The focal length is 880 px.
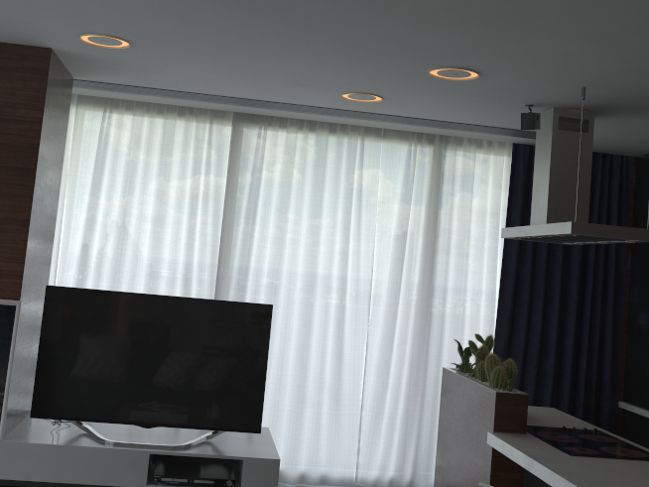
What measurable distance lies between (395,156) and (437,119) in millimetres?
703

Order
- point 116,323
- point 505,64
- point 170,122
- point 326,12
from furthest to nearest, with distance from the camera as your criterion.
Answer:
point 170,122 → point 116,323 → point 505,64 → point 326,12

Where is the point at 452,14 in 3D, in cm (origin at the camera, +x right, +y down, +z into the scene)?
(50, -90, 339)

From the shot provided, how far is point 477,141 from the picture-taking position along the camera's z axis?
6478 millimetres

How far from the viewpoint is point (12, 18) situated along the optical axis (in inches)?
160

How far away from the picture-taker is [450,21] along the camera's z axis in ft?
11.4

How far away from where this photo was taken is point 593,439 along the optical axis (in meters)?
4.64

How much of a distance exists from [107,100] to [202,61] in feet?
5.62

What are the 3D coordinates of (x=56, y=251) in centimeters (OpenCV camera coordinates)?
(-185, 5, 605)

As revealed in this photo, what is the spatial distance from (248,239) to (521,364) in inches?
84.7

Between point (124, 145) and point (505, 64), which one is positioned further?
point (124, 145)

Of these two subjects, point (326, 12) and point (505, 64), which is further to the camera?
point (505, 64)

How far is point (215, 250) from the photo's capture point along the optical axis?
6.20 metres

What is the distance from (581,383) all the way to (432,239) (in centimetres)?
149

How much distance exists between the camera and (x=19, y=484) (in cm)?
451

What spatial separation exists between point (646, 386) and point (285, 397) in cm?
249

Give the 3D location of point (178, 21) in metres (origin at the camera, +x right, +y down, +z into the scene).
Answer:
(-0.65, -0.99, 3.85)

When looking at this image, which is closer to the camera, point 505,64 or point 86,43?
point 505,64

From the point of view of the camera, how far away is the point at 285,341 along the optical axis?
6.22m

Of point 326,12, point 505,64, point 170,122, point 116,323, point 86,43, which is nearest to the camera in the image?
point 326,12

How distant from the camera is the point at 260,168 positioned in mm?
6179

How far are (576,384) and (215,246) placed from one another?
2.80 metres

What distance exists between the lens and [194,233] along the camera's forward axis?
20.3ft
